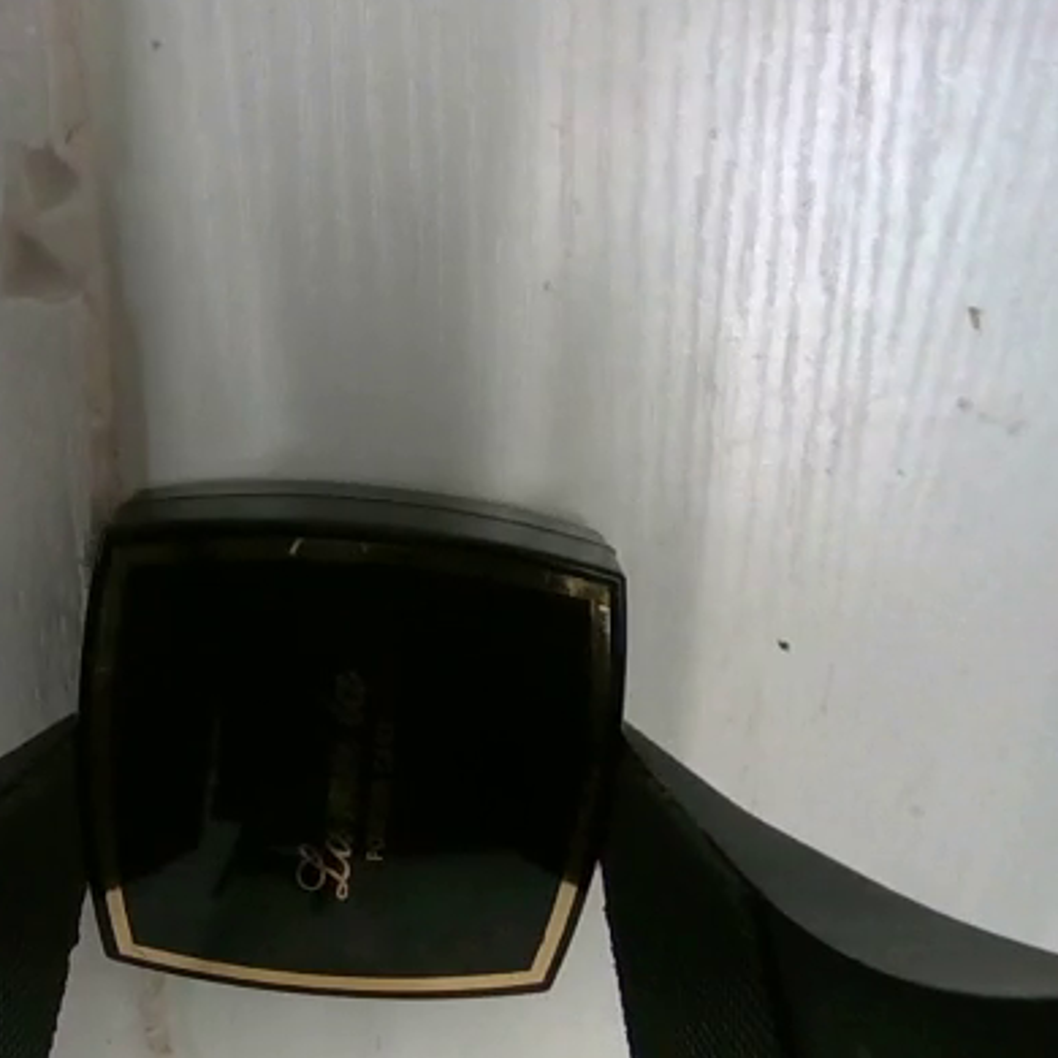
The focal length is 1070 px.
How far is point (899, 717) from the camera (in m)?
0.154
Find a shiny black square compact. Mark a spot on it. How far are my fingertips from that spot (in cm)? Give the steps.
Where the fingertips would meet: pixel (348, 745), depth: about 14.9 cm
Shiny black square compact: pixel (354, 690), depth: about 12.9 cm
Ahead = object depth - fingertip depth = 12.9 - 14.9 = -2.0 cm
Right of the fingertips: about 0.1 cm
Down from the fingertips: about -0.9 cm
Total distance = sqrt(ahead^2 + right^2 + down^2) = sqrt((-2.0)^2 + 0.1^2 + (-0.9)^2) = 2.2 cm
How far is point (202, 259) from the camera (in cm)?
12.7
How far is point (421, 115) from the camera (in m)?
0.121
